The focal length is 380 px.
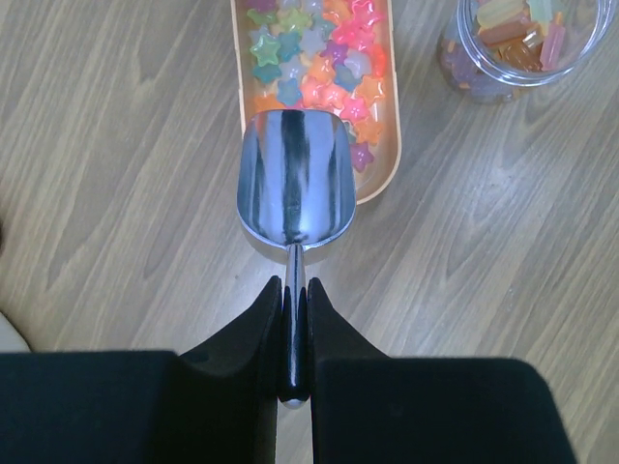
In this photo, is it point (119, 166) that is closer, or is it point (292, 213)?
point (292, 213)

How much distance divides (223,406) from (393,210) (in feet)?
0.823

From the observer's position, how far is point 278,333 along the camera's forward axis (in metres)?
0.110

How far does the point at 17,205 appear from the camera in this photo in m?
0.314

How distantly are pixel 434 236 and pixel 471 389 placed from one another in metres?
0.265

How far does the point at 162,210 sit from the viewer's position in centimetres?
30.3

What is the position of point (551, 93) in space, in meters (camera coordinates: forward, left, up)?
(0.271, -0.174, 0.104)

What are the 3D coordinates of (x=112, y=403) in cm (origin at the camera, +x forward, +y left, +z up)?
(3.2, 1.7, -1.4)

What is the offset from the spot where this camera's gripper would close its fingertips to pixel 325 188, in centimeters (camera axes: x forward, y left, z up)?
(1.1, -1.2, 3.9)

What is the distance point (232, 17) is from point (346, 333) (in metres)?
0.278

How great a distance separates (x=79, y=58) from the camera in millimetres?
301

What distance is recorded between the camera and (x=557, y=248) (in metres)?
0.278

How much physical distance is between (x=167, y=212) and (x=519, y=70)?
26.7 cm

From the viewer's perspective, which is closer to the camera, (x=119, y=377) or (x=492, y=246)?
(x=119, y=377)

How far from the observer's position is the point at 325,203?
16.0 centimetres

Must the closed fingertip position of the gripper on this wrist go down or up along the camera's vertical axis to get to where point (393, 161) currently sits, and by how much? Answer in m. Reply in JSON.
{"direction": "up", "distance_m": 0.068}

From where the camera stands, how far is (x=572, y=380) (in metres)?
0.283

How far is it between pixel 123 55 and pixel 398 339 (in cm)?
31.2

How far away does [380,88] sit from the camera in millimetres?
264

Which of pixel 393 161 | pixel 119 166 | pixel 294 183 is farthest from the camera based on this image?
pixel 119 166

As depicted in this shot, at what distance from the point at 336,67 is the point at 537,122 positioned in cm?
15.2

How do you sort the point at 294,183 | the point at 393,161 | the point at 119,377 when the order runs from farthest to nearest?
the point at 393,161 > the point at 294,183 > the point at 119,377

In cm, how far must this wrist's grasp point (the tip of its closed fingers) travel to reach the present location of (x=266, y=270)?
15.3

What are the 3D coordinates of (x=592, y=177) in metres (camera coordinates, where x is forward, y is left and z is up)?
(0.273, -0.204, 0.043)

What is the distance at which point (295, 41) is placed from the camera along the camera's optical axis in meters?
0.273

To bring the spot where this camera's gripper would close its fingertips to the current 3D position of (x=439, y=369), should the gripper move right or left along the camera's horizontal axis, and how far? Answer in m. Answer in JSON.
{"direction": "right", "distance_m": 0.018}

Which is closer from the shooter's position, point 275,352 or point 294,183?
point 275,352
